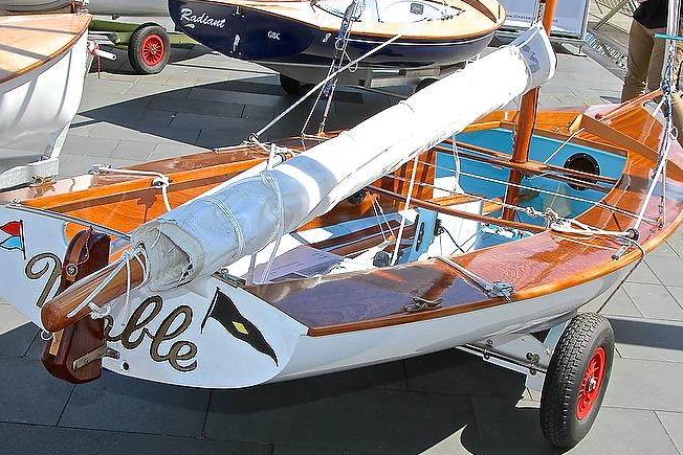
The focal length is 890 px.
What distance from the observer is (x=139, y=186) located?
11.7 feet

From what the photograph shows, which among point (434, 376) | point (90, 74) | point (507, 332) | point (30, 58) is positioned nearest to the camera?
point (507, 332)

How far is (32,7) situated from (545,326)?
6.49m

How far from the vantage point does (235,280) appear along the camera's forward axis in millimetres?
2642

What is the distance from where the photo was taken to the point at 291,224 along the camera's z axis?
2.70 meters

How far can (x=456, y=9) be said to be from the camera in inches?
332

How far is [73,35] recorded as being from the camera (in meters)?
5.21

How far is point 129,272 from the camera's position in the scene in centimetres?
232

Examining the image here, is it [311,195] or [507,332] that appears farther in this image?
[507,332]

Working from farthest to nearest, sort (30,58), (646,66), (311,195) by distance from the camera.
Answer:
(646,66) > (30,58) > (311,195)

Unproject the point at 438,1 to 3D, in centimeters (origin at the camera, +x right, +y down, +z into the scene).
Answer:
(95, -222, 865)

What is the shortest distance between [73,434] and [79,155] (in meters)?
3.19

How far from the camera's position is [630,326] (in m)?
4.60

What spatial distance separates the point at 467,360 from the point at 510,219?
0.81 meters

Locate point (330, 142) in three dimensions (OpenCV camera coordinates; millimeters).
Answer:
(-37, -287, 2987)

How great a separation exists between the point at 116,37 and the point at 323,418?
18.7ft

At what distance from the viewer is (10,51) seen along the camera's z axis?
15.9 ft

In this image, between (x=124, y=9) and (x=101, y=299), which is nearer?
(x=101, y=299)

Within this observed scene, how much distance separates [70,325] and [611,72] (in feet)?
30.0

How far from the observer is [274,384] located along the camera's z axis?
3.77 metres

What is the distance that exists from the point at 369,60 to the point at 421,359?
3.72m

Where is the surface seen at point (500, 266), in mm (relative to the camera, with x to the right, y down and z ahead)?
(596, 146, 3324)

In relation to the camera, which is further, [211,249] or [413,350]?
[413,350]
